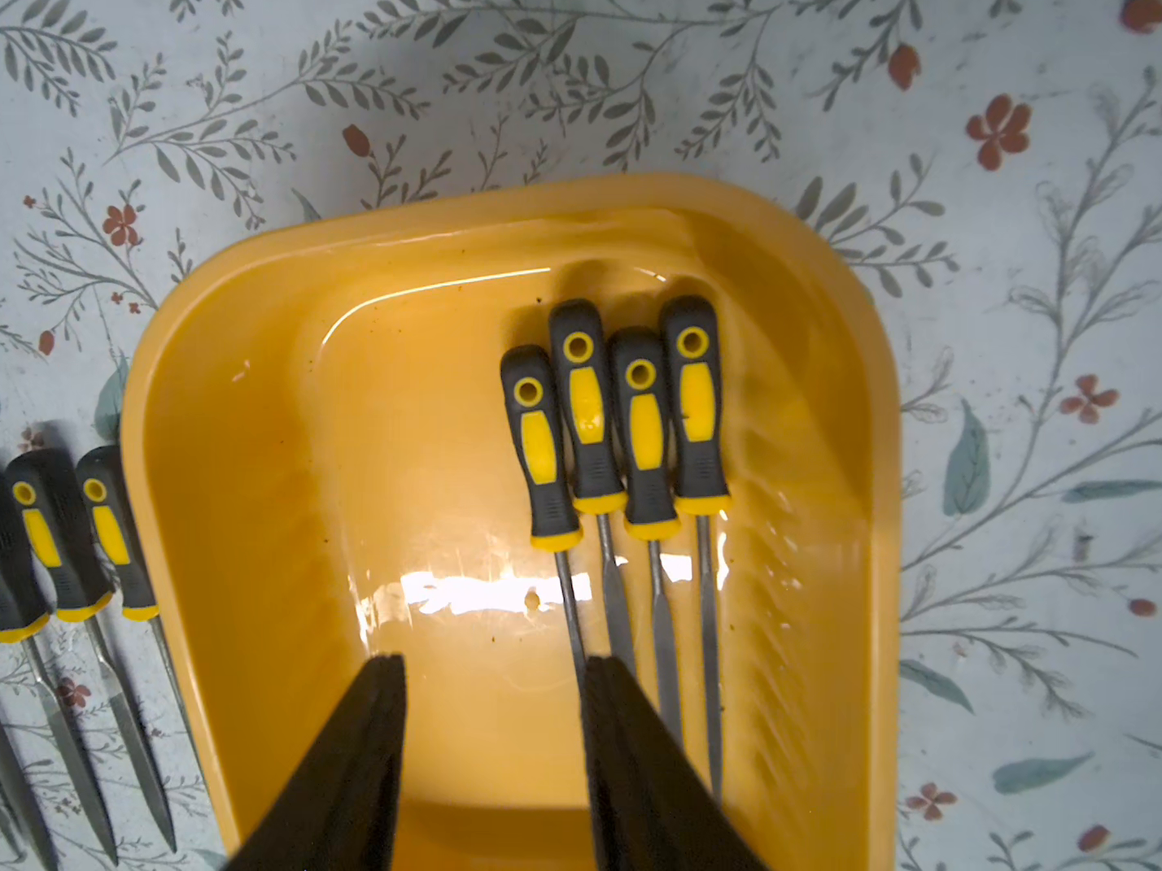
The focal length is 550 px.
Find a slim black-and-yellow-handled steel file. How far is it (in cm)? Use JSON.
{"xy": [688, 320], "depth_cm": 15.5}
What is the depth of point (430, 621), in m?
0.199
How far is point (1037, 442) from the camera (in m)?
0.167
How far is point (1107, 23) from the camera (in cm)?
14.4
